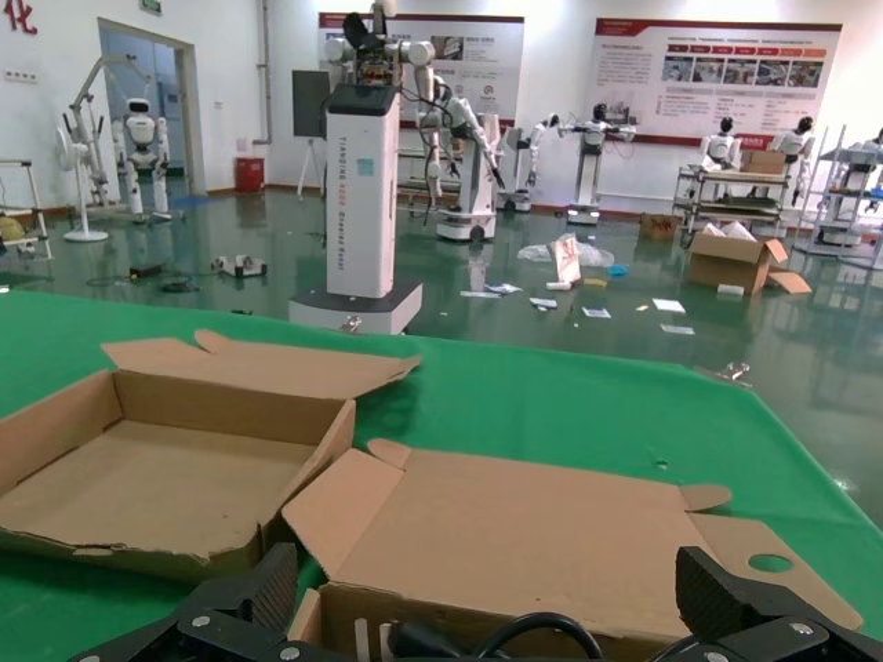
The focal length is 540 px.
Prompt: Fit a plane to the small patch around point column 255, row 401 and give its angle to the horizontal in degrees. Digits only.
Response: 85

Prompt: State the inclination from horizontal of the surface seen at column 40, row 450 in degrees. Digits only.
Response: 82

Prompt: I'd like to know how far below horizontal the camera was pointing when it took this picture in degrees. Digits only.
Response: 20

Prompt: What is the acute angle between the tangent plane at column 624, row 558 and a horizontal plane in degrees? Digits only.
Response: 12

